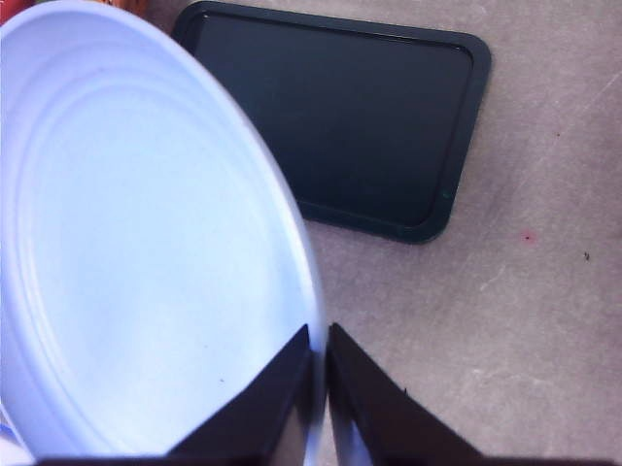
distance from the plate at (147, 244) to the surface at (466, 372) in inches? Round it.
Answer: 9
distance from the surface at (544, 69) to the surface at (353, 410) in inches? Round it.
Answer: 13
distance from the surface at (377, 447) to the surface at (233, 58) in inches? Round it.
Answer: 14
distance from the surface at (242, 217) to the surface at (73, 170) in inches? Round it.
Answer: 3
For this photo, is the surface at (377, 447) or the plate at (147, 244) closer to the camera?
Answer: surface at (377, 447)
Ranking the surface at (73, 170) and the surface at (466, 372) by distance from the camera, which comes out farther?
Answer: surface at (466, 372)
